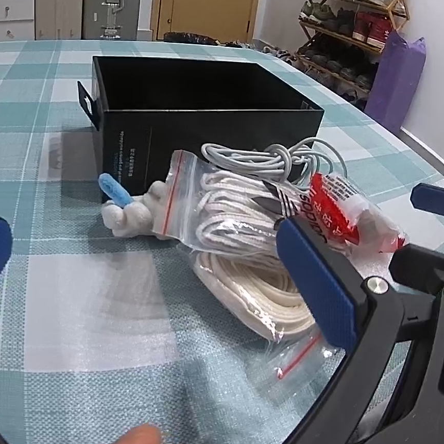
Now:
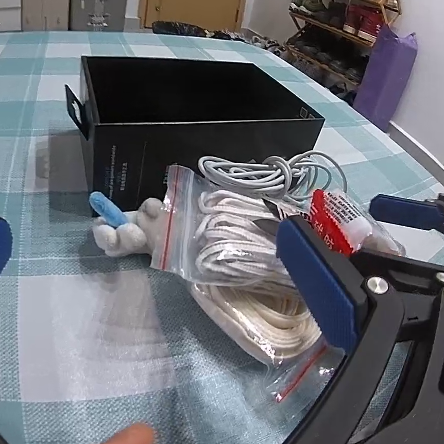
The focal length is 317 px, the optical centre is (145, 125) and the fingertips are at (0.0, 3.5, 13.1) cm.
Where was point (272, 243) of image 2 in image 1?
[270, 218]
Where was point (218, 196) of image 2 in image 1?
[219, 176]
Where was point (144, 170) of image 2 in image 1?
[151, 156]
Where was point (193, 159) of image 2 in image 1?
[196, 146]
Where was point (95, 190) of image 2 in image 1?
[104, 172]
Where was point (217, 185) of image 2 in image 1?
[219, 167]
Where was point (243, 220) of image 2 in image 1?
[242, 197]
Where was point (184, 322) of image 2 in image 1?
[187, 299]
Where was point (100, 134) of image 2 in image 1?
[108, 119]
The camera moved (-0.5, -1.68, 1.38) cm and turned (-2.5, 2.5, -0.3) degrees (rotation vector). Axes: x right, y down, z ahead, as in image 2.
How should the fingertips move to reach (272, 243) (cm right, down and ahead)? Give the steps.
Match in image 1: (270, 218)
Lens distortion: too large to triangulate
Depth ≈ 14.2 cm
Right of the camera ≈ 6.3 cm
Down from the camera ≈ 5.9 cm
From the fingertips = (right, down, depth) − fingertips = (6.3, 5.9, 14.2) − (0.0, 3.5, 13.1) = (6.3, 2.4, 1.1) cm
If I closed now, would that point be between the fingertips? no
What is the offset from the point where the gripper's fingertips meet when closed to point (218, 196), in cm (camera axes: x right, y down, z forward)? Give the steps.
Match in image 1: (219, 176)
Lens distortion: small
Corrected for the turn = (219, 176) rotated by (2.5, -2.5, 0.3) degrees = (204, 162)
Parallax in y = 162 − 196 = -34 px
Pixels from centre = 162 − 125 = 37 px
Depth = (focal length × move down − pixels from centre × move ahead) ÷ parallax = (317 × (-1.68) − 37 × 1.38) ÷ (-34) = (-532.56 − 51.06) ÷ (-34) = -583.62 ÷ (-34) = 17.2 cm
Right of the camera ≈ 4.1 cm
Down from the camera ≈ 4.0 cm
From the fingertips = (right, down, depth) − fingertips = (4.1, 4.0, 17.2) − (0.0, 3.5, 13.1) = (4.1, 0.5, 4.1) cm
If I closed now, would that point be between the fingertips? no
